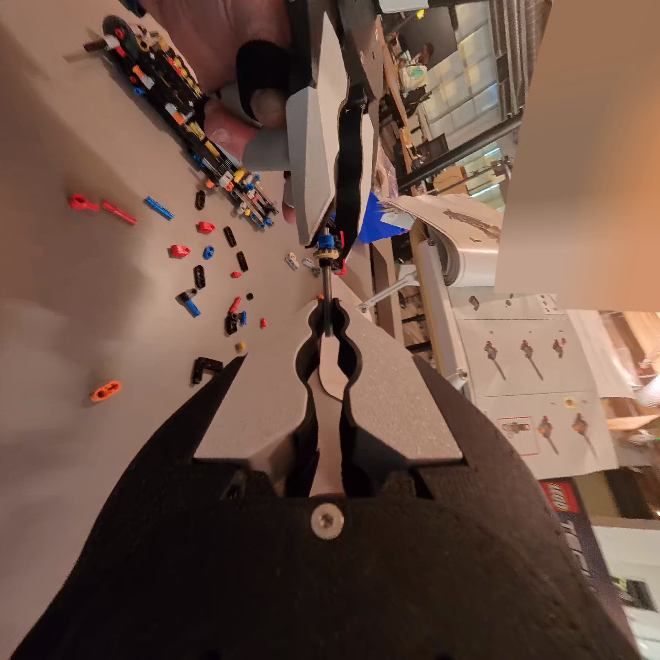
Give the depth of point <267, 578> relative to the camera. Report lengths in cm.
4.3 centimetres
Give the depth of the long assembly seen at <185, 121> relative to the camera. Report lengths in cm.
29.3 centimetres
How far from the camera would you say point <400, 40> is, in cm?
438.6 centimetres
I want to know how far the long assembly seen at <185, 121> is from the table seen at <53, 321>. Report lengths in cm.
24.7 centimetres
Need depth of point <32, 608> from the camera. Report lengths in cm.
13.8 centimetres
how far between point <137, 393> and point <267, 578>
Report lengths in cm.
20.5 centimetres
